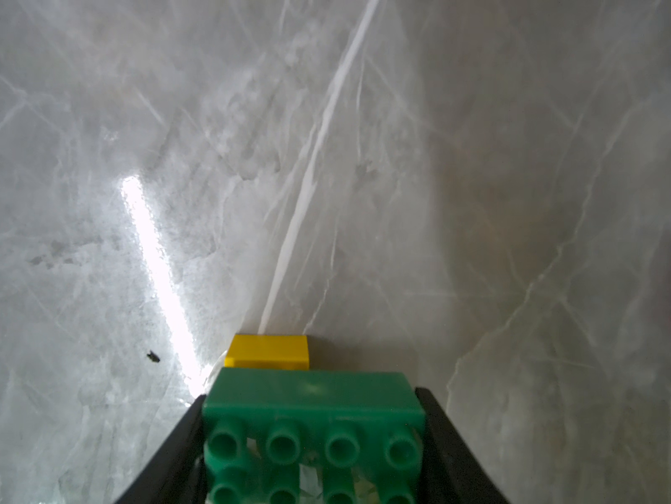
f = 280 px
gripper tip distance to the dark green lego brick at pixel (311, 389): 1.7cm
